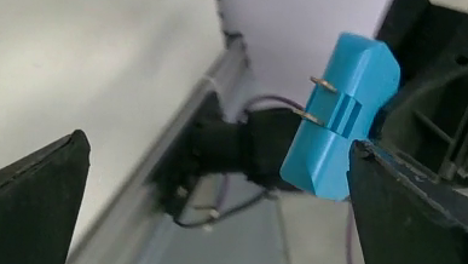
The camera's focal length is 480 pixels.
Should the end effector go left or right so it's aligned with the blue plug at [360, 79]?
right
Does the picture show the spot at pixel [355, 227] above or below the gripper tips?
below
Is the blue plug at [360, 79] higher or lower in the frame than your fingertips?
higher
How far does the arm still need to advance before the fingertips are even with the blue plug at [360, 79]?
59 mm
